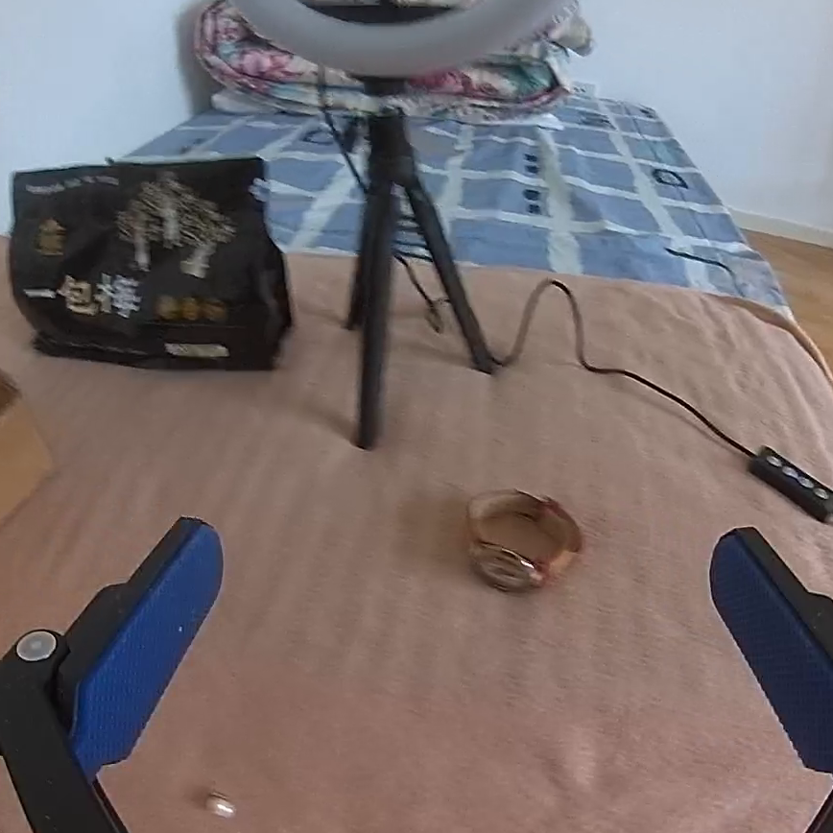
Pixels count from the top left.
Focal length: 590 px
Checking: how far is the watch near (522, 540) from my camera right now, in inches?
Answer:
Estimated at 11.9 inches.
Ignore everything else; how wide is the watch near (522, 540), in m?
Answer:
That'd be about 0.060 meters.
